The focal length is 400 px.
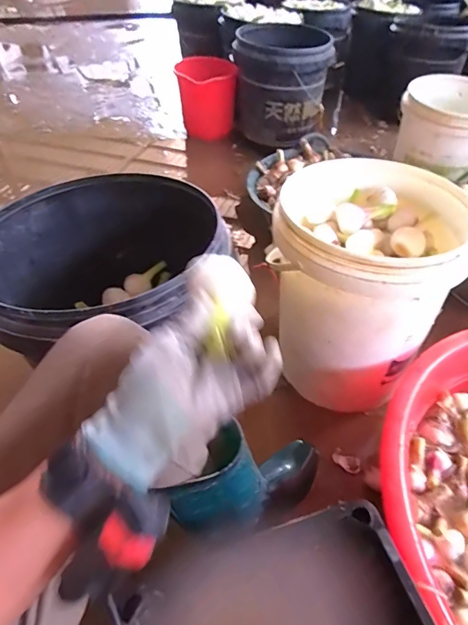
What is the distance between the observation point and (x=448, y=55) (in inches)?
57.64

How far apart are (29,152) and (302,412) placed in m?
1.638

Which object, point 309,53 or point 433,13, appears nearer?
point 309,53

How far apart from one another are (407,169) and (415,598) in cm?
63.1

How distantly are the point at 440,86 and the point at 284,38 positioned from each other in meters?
0.604

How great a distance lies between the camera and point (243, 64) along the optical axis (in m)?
1.364

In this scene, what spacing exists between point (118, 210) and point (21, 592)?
58.3cm

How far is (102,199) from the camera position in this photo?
2.288ft

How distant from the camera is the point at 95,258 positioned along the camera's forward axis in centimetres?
77.4

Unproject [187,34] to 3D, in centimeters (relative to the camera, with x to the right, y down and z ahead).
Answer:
(-19.3, -118.3, 168.7)

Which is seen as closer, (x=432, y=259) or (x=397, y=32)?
(x=432, y=259)

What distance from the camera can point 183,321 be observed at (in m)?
0.323

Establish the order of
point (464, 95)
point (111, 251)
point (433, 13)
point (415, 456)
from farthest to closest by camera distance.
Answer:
point (433, 13)
point (464, 95)
point (111, 251)
point (415, 456)

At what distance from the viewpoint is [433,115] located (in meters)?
1.071

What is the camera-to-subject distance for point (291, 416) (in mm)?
764

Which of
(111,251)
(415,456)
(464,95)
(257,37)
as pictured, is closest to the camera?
(415,456)

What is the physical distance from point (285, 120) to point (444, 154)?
0.562 meters

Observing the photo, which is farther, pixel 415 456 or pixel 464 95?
pixel 464 95

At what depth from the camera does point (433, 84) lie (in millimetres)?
1155

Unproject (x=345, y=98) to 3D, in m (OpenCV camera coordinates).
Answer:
(0.569, -1.085, 1.950)

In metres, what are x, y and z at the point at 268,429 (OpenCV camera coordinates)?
(0.068, 0.220, 0.757)

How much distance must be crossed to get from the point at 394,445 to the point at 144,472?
0.375 metres

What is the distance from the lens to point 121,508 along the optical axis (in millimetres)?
258
